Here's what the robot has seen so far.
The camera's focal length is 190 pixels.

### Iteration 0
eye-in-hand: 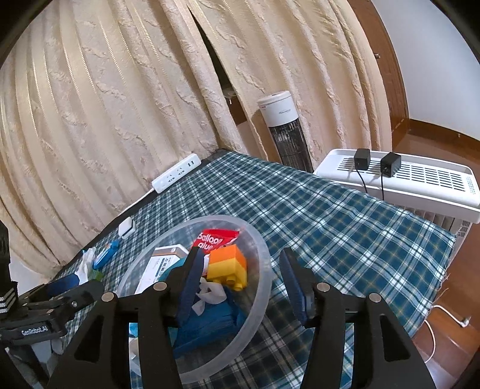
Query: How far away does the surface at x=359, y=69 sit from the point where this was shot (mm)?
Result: approx. 639 millimetres

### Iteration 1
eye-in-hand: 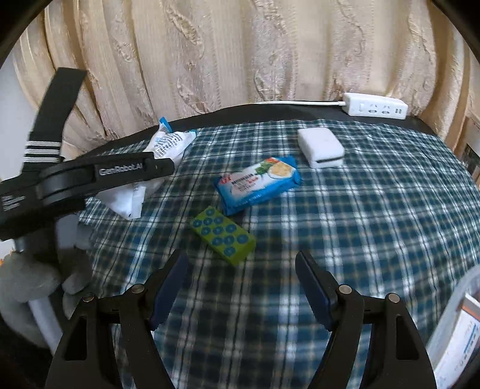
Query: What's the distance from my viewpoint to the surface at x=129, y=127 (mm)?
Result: approx. 411 millimetres
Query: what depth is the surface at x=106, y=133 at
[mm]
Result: approx. 412 millimetres
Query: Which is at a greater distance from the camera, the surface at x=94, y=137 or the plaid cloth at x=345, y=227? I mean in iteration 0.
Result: the surface at x=94, y=137
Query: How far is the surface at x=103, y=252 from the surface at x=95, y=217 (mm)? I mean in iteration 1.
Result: approx. 89 millimetres
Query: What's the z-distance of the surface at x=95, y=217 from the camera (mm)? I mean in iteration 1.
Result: approx. 236 millimetres
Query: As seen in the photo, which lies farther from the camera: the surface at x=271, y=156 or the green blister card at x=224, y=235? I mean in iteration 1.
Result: the surface at x=271, y=156
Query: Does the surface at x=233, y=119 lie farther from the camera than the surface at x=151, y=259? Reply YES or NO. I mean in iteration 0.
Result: YES
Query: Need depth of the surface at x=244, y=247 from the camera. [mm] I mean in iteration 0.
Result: approx. 222 millimetres
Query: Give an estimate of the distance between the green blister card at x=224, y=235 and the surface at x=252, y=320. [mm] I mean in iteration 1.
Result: approx. 78 millimetres
